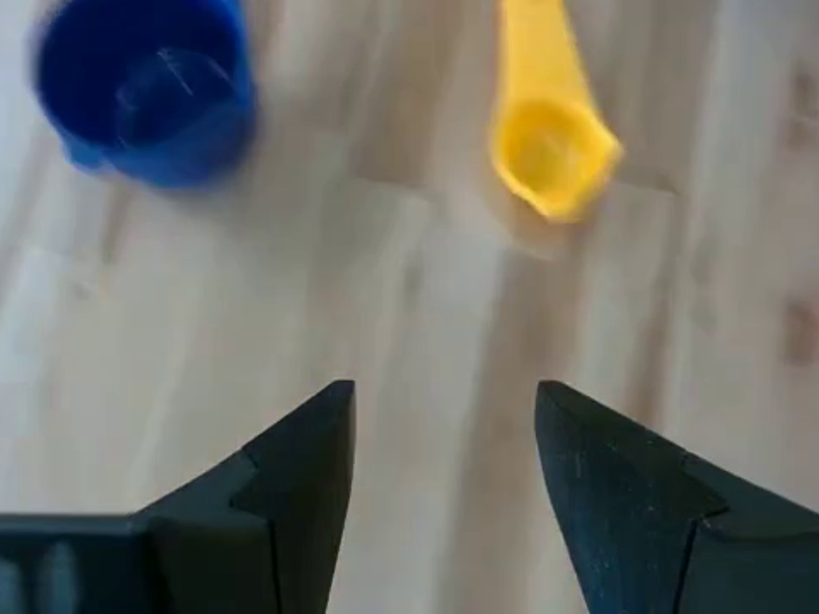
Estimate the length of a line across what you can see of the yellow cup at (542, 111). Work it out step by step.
Real size: about 5.0 cm
Edges: (492, 111), (598, 111)
Size in pixels = 598 - 492 = 106 px
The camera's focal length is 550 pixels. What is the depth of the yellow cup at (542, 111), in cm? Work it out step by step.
Depth = focal length * real size / size in pixels = 550 * 5.0 / 106 = 25.9 cm
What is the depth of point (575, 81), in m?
0.262
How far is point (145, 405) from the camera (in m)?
0.250
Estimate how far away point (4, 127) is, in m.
0.265
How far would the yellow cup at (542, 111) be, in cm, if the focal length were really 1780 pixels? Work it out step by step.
Depth = focal length * real size / size in pixels = 1780 * 5.0 / 106 = 84.0 cm
